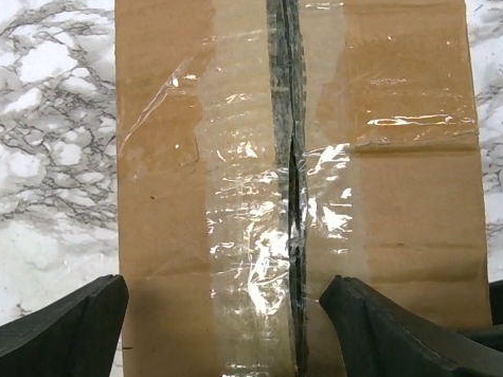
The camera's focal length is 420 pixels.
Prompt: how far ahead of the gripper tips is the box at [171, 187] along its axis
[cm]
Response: Around 3.6 cm

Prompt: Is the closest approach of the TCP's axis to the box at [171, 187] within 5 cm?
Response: Yep

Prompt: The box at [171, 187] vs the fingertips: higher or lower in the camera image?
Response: Higher

